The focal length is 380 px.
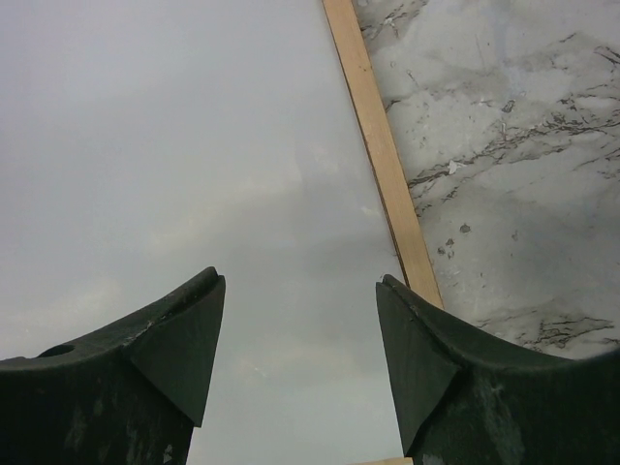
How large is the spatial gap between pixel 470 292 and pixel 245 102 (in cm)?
18.3

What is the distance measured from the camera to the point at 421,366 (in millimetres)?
88

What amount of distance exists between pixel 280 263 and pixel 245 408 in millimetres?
112

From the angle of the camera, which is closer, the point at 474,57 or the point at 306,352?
the point at 474,57

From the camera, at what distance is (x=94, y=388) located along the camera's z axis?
65 millimetres

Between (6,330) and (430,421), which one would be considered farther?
(6,330)

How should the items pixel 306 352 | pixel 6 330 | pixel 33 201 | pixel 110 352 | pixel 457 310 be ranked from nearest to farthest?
1. pixel 110 352
2. pixel 457 310
3. pixel 306 352
4. pixel 33 201
5. pixel 6 330

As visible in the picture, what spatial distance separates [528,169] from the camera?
0.707ft

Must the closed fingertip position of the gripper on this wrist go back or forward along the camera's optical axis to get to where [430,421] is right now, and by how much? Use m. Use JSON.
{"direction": "back", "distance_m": 0.067}

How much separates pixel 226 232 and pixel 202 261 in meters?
0.027

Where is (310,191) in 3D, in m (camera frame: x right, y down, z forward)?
(-0.002, -0.028, 0.241)

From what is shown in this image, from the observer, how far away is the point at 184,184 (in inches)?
10.06

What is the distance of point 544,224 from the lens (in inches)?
8.61

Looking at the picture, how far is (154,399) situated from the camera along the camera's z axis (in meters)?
0.088

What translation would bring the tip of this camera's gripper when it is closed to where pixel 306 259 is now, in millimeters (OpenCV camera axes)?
(2, -4, 99)

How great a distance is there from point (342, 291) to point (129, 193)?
16.2cm

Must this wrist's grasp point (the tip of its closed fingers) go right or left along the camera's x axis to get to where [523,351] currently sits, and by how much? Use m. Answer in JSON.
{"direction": "right", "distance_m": 0.048}

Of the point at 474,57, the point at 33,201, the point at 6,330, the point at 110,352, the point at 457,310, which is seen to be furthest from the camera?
the point at 6,330

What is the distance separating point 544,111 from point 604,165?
44 millimetres

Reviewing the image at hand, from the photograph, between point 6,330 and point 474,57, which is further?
point 6,330

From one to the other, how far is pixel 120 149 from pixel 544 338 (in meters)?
0.301

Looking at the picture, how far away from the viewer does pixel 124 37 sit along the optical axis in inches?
9.71

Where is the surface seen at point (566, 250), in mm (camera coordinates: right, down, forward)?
(147, 9, 219)

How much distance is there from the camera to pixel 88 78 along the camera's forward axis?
0.840 ft

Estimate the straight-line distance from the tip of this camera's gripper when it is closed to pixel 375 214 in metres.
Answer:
0.102

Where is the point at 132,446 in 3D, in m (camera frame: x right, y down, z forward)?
(-0.038, 0.044, 0.078)

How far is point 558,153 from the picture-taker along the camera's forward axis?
21.1 centimetres
